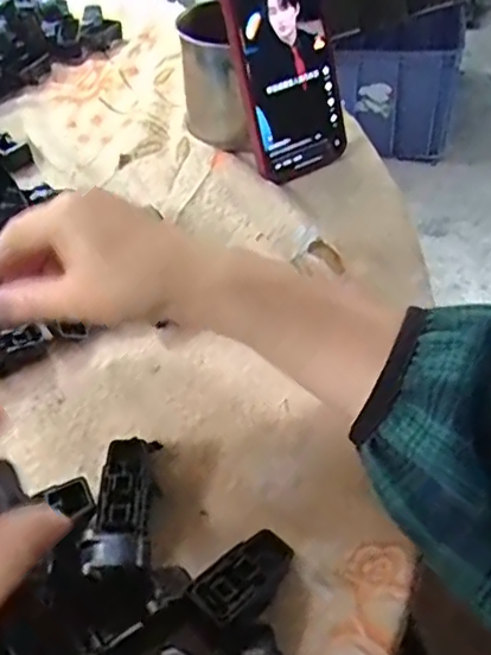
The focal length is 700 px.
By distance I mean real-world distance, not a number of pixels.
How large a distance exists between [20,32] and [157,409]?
46.0 cm

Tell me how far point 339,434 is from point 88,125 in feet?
1.245

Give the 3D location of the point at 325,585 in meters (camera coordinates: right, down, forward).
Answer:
(0.034, 0.108, 0.303)

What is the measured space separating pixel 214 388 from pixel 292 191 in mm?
191

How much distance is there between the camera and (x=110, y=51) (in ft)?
2.266

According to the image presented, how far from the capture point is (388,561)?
0.308 meters

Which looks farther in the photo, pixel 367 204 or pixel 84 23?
pixel 84 23

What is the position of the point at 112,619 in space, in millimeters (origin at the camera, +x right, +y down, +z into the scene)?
(-53, 115, 282)

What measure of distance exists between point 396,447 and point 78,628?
0.148 m

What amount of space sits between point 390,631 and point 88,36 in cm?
60.3

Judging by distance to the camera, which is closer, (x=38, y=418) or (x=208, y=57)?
(x=38, y=418)

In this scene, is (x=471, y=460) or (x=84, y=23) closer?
(x=471, y=460)

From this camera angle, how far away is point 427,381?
0.299 meters

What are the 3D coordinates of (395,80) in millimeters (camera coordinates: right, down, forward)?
(405, -666, 1850)

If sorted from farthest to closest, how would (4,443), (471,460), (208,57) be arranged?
1. (208,57)
2. (4,443)
3. (471,460)

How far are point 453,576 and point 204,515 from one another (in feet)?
0.360

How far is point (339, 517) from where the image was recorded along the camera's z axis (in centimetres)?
32.1

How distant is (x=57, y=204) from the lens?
0.331 m

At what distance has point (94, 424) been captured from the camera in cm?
36.5

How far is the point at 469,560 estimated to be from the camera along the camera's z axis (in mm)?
293

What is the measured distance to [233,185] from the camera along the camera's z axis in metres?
0.508

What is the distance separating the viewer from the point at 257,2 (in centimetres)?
45.7

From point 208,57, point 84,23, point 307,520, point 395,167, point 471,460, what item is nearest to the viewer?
point 471,460
